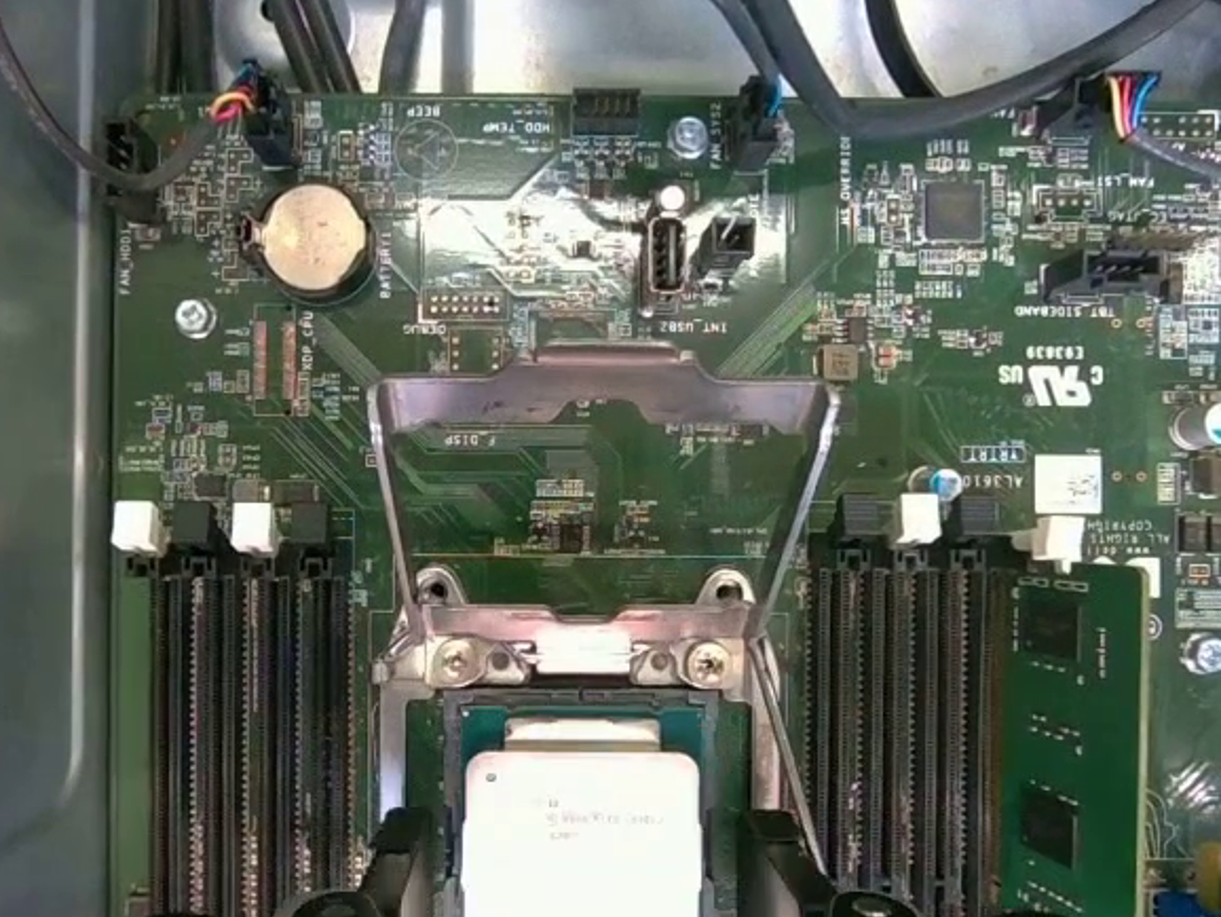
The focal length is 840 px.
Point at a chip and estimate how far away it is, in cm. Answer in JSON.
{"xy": [955, 206], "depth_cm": 16.1}
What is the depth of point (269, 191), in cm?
15.7
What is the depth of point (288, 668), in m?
0.157
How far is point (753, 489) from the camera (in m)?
0.160
